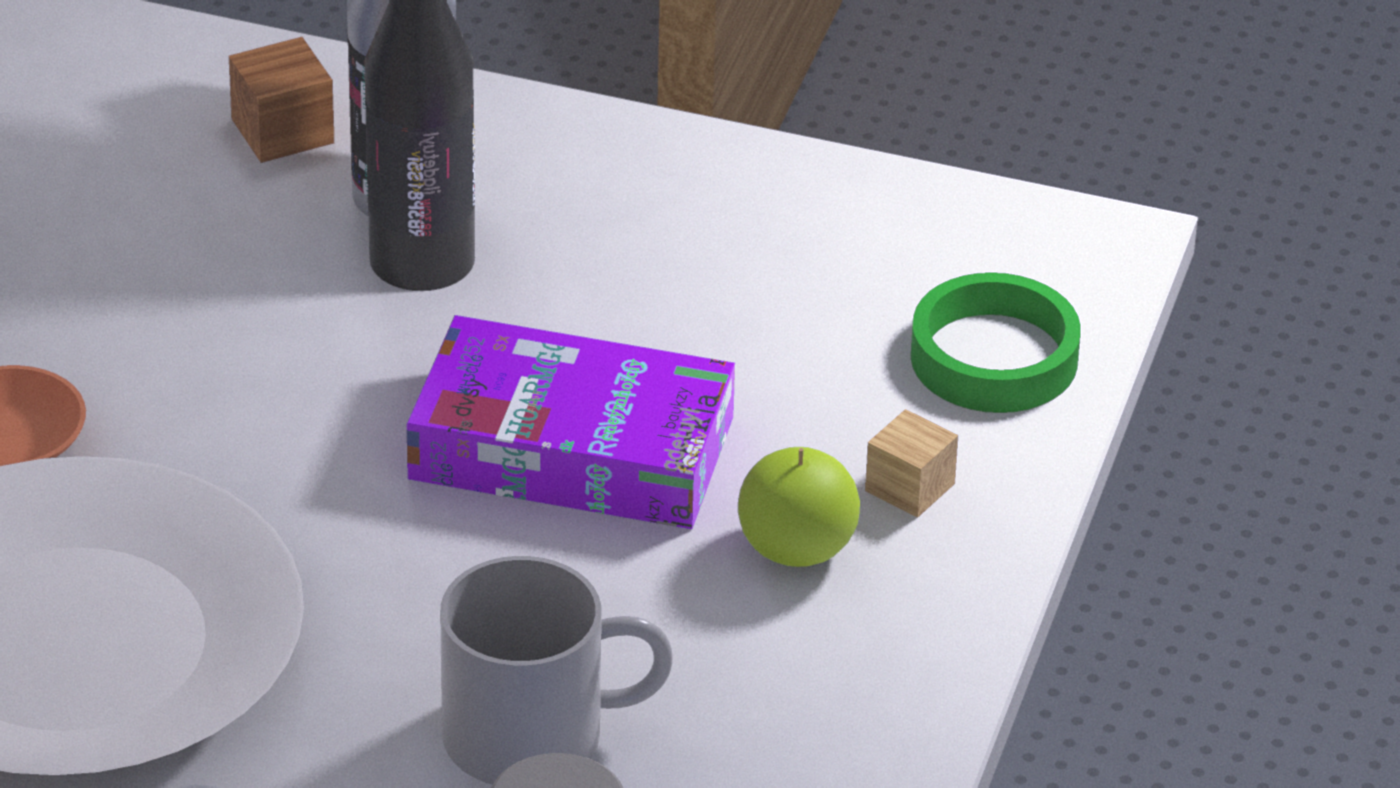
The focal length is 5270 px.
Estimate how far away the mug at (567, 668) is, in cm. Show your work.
Physical size ≈ 11.9 cm
Opposite edges: (441, 671), (671, 667)
Size in pixels = √((671 - 441)² + (671 - 667)²) = 230 px
Distance = focal length · physical size / size in pixels = 5270 · 11.9 / 230 = 272.7 cm
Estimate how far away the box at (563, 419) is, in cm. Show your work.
Physical size ≈ 16.4 cm
Opposite edges: (420, 394), (721, 447)
Size in pixels = √((721 - 420)² + (447 - 394)²) = 306 px
Distance = focal length · physical size / size in pixels = 5270 · 16.4 / 306 = 282.4 cm
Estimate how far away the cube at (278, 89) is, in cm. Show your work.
Physical size ≈ 6.5 cm
Opposite edges: (267, 45), (296, 153)
Size in pixels = √((296 - 267)² + (153 - 45)²) = 112 px
Distance = focal length · physical size / size in pixels = 5270 · 6.5 / 112 = 305.8 cm
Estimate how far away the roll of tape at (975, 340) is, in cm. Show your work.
Physical size ≈ 9.2 cm
Opposite edges: (912, 337), (1079, 347)
Size in pixels = √((1079 - 912)² + (347 - 337)²) = 167 px
Distance = focal length · physical size / size in pixels = 5270 · 9.2 / 167 = 290.3 cm
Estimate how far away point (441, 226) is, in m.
2.938
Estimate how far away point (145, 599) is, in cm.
275.9
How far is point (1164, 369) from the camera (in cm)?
435.3
